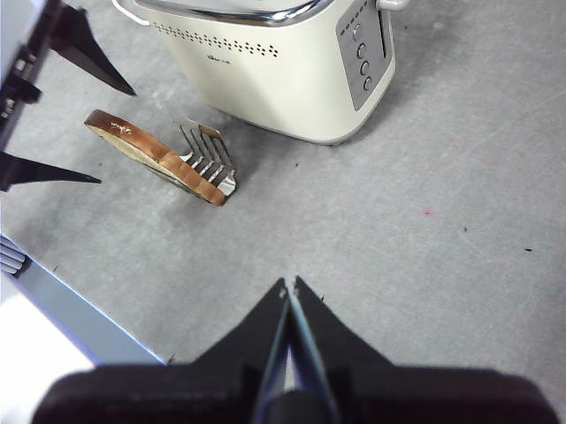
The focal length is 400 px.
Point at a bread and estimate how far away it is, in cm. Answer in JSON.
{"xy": [125, 136], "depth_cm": 36.0}
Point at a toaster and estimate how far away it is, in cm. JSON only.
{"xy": [302, 68], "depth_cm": 35.5}
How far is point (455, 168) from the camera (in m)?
0.401
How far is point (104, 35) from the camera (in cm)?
74.3
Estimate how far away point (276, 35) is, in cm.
32.9
